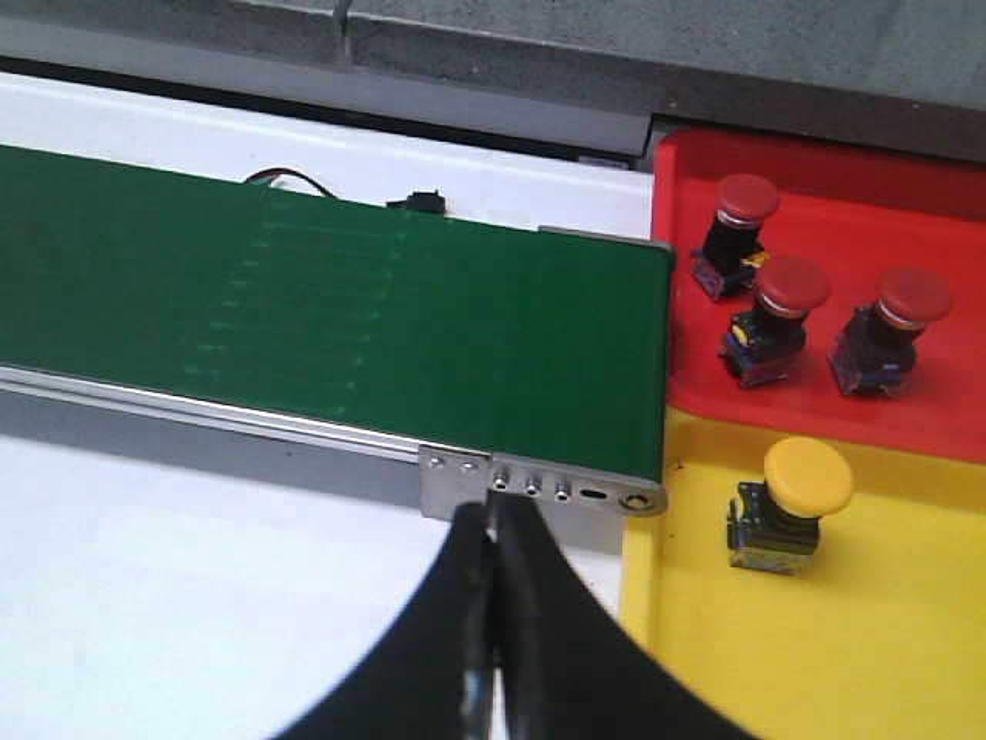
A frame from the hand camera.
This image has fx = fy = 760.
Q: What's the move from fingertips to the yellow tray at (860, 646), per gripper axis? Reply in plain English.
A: Your fingertips get to the yellow tray if you move the hand 6.8 inches to the right, 7.4 inches down and 7.7 inches forward.
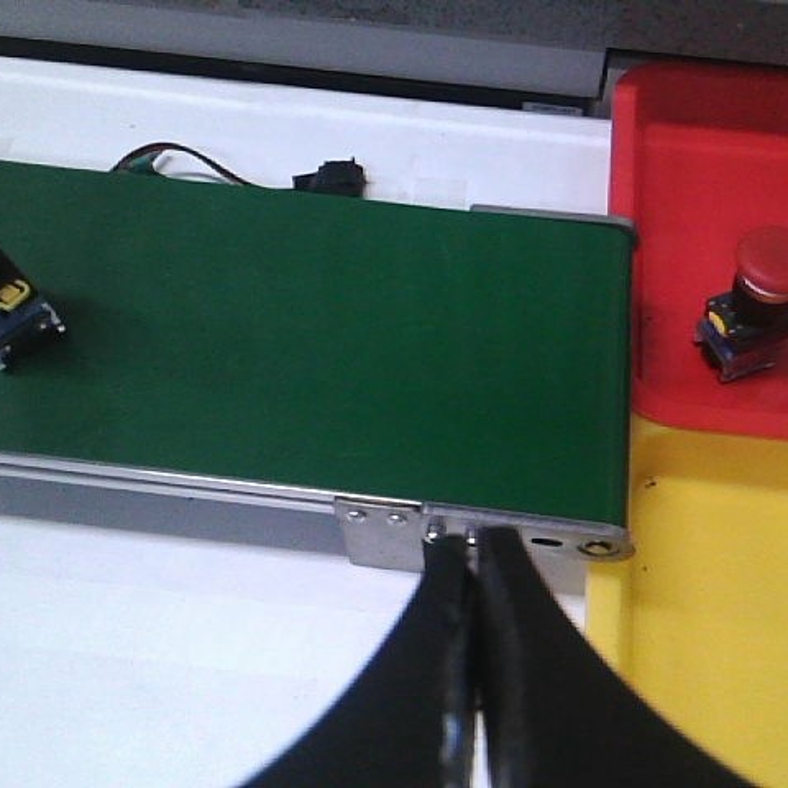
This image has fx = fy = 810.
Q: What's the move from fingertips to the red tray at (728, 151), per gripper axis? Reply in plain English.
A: Your fingertips get to the red tray if you move the hand 6.0 inches to the right, 1.0 inches up and 16.5 inches forward.
